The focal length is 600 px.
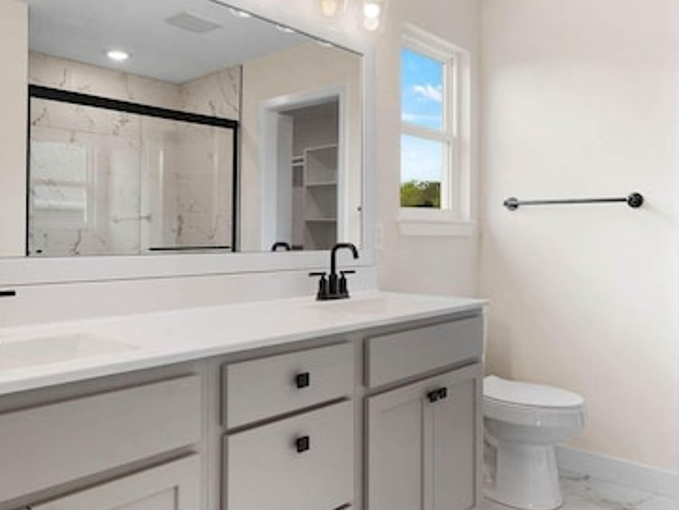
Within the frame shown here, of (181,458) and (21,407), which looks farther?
(181,458)

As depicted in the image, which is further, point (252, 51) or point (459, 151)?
point (459, 151)

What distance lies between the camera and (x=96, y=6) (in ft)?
5.49

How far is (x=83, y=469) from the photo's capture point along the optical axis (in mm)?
1097

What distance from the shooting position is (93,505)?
111 cm

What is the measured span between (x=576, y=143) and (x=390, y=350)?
1.64 metres

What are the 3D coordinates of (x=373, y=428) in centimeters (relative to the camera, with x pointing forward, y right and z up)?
(165, 10, -47)

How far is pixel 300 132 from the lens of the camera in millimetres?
2169

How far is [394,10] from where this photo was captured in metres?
2.55

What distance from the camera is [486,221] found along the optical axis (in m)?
3.08

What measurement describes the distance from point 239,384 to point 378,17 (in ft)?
5.33

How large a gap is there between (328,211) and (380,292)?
0.41m

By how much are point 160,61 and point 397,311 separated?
1.04 meters

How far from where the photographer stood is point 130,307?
1.73 meters

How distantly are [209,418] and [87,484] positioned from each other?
0.26 m

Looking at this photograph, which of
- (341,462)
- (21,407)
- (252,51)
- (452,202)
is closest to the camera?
(21,407)

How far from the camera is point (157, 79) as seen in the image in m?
1.81

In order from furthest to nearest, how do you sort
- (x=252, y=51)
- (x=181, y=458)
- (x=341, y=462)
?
(x=252, y=51)
(x=341, y=462)
(x=181, y=458)

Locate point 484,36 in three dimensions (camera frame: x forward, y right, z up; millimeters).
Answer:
(3063, 769, 1153)

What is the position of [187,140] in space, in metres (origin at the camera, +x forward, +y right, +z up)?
(1.87, -0.47, 0.36)

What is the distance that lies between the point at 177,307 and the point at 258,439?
62cm

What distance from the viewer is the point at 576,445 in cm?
279

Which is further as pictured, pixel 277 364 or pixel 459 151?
pixel 459 151
